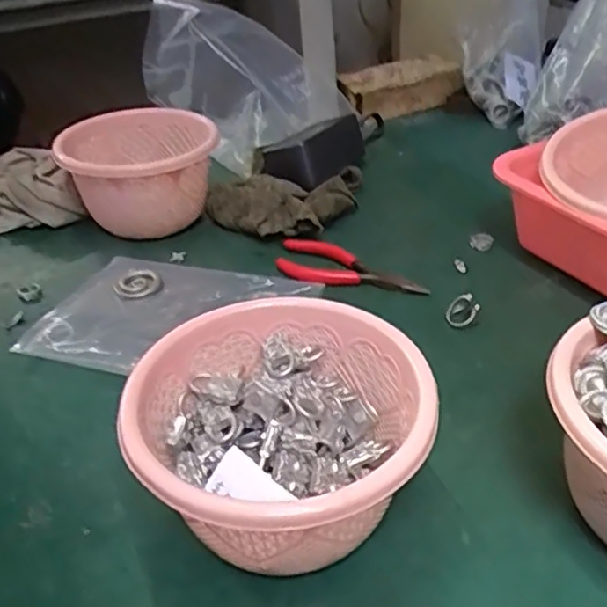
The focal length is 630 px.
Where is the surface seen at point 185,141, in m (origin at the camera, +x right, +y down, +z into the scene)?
(-0.120, -0.164, 0.640)

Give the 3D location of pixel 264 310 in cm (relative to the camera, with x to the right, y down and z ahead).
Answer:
(-2.3, 0.4, 36.6)

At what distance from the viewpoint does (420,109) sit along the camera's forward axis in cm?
81.4

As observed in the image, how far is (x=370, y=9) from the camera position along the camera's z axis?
95.29 inches

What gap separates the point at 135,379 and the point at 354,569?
14.6cm

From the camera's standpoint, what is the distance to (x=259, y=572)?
30.7 centimetres

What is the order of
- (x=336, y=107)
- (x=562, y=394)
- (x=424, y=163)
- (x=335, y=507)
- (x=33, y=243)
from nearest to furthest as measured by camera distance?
(x=335, y=507), (x=562, y=394), (x=33, y=243), (x=424, y=163), (x=336, y=107)

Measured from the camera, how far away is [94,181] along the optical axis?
21.00 inches

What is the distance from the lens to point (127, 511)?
350 millimetres

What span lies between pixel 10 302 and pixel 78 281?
2.21 inches

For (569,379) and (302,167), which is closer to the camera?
(569,379)

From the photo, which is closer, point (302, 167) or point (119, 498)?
point (119, 498)

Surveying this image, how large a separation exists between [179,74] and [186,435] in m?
0.512

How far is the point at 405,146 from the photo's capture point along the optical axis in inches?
28.09

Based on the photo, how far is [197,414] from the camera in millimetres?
350

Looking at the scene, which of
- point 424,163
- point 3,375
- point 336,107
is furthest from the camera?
point 336,107

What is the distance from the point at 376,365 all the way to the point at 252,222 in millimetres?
270

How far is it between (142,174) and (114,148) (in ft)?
0.361

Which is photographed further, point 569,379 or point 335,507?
point 569,379

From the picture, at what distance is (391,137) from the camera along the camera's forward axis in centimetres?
75.3

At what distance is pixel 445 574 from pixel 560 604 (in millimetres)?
55

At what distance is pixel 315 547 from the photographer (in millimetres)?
288

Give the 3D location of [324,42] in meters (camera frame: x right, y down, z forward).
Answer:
(0.024, -0.301, 0.732)
